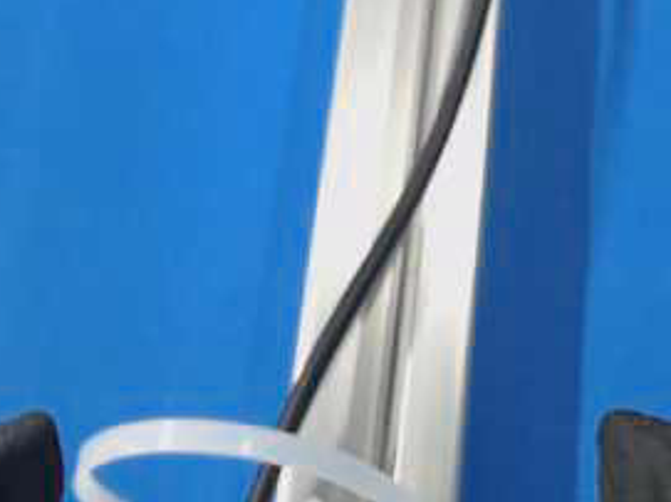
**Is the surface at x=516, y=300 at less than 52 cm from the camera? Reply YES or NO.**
YES.

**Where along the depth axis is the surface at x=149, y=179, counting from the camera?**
About 32.2 cm.

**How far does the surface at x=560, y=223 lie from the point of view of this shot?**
About 31.7 cm.

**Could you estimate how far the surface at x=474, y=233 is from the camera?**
About 28.3 cm.

